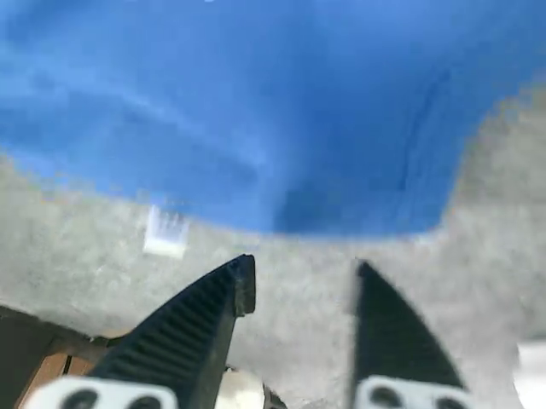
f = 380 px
> distance camera the blue shirt at <256, 110>
Answer in cm. Number only.
11.9
> Could you check which is nearer to the camera, point <322, 308> or point <314, 152>?
point <314, 152>
> Could you estimate how far the small white tag at <166, 230> is from the camera (cm)? Number only.
16.6
> How big is the depth gap between point <318, 370> and point <309, 254> (cm)? Number only.
7.0
